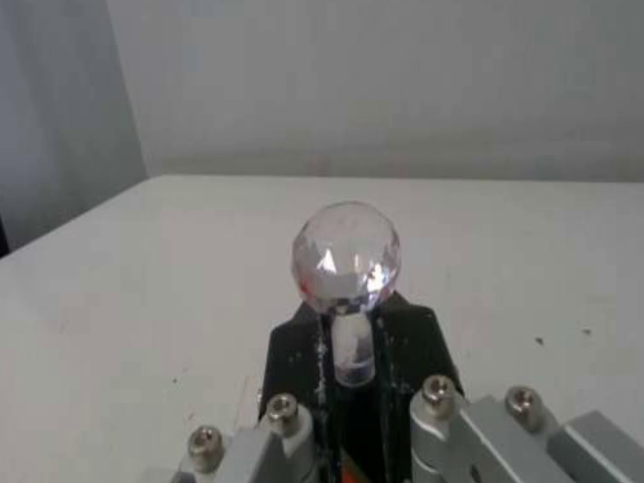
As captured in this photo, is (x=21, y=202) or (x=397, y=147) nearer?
(x=397, y=147)

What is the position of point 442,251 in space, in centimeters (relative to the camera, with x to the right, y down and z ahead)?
(8.1, 0.5, 28.1)

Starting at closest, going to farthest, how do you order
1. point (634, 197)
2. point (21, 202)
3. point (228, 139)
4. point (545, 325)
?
point (545, 325) < point (634, 197) < point (228, 139) < point (21, 202)

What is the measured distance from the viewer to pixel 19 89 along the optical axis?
69.5 cm

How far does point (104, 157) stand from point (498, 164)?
55.6cm

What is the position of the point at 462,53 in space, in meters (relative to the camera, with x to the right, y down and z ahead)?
(0.112, -0.112, 0.330)

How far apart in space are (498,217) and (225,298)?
7.99 inches

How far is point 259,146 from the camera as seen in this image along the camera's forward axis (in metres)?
0.467

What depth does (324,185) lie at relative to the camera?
41.8 centimetres

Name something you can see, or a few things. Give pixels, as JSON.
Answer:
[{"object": "clear faceted knob", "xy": [346, 256]}]

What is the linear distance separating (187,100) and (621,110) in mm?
434

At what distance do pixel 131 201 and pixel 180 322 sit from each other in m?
0.235

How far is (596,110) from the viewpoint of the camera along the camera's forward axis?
0.294m

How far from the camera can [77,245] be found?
39.7 centimetres

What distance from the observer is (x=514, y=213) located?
1.008ft

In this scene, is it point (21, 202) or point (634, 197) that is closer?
point (634, 197)

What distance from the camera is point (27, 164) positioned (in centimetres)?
75.1

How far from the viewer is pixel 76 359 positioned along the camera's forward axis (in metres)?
0.266
